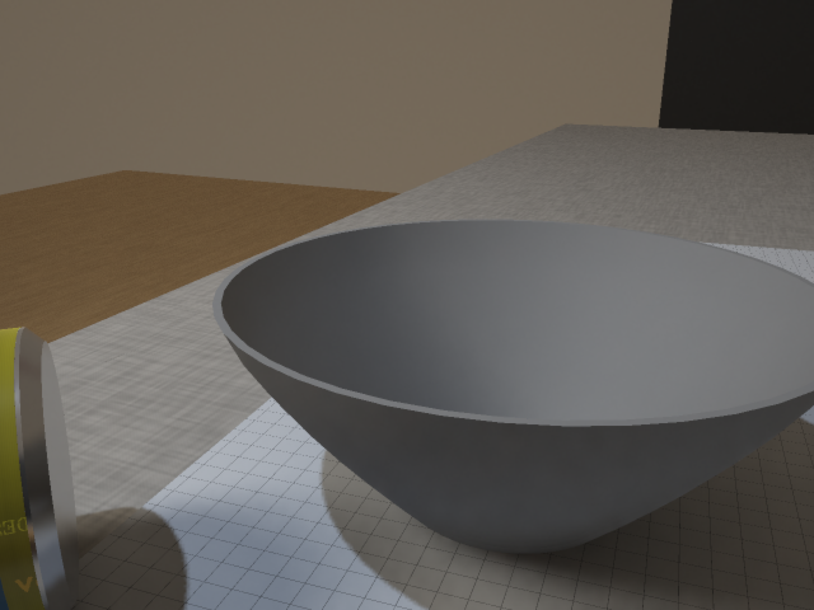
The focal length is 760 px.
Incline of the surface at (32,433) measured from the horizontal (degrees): 61
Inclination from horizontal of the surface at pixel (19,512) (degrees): 76
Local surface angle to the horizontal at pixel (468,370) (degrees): 48
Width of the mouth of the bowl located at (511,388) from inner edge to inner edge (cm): 18
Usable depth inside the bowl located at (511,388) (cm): 7
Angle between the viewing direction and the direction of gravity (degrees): 71
